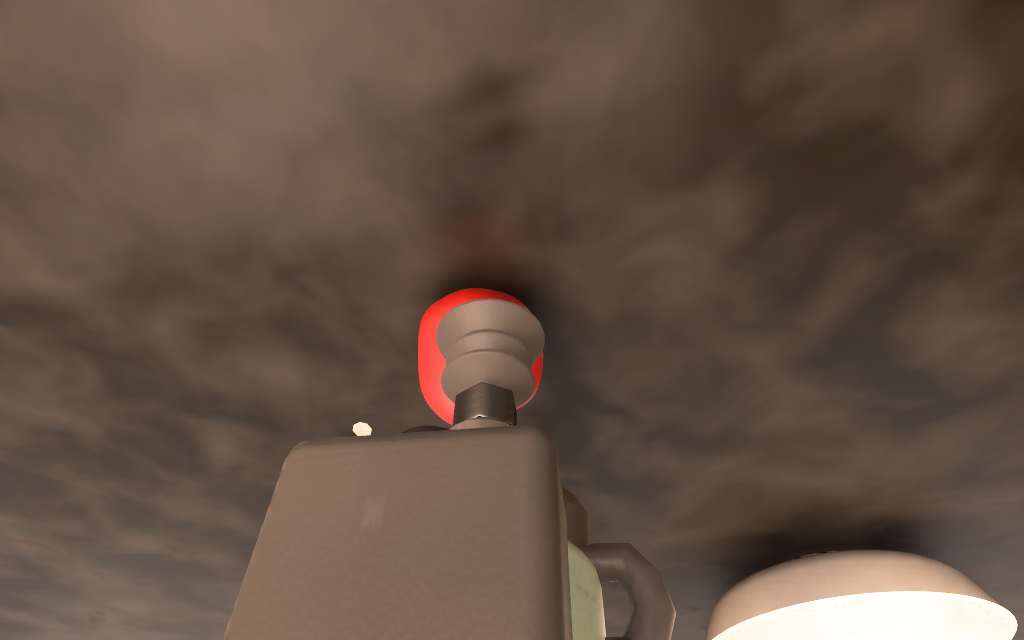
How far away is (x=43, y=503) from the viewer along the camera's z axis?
1.013 ft

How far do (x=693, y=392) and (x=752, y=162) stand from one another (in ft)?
0.336

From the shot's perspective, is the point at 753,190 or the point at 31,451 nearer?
the point at 753,190

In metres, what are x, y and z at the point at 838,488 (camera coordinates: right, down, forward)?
(0.159, 0.082, 0.287)

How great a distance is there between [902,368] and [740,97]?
0.139 metres

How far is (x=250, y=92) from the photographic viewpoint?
0.516 ft

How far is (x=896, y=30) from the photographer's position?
144mm

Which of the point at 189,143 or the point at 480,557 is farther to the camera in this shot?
the point at 189,143

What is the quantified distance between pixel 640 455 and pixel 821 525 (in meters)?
0.122

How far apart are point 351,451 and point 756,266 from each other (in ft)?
0.542

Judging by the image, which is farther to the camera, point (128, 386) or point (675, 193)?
point (128, 386)

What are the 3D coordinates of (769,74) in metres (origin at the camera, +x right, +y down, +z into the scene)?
(0.066, -0.063, 0.152)

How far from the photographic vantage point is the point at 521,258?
19.4cm

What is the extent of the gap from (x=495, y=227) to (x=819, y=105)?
96mm

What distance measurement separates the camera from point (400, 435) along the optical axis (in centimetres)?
6.8

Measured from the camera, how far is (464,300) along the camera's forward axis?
7.16 inches

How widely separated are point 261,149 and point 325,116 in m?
0.023

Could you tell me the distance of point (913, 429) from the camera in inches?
9.99

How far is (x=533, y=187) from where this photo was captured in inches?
6.91

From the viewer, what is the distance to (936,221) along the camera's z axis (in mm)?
182

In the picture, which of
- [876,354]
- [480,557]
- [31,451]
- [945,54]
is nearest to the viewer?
[480,557]

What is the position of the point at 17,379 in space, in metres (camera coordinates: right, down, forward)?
(-0.201, 0.024, 0.240)

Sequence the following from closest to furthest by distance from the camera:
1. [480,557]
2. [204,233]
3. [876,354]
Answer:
[480,557], [204,233], [876,354]
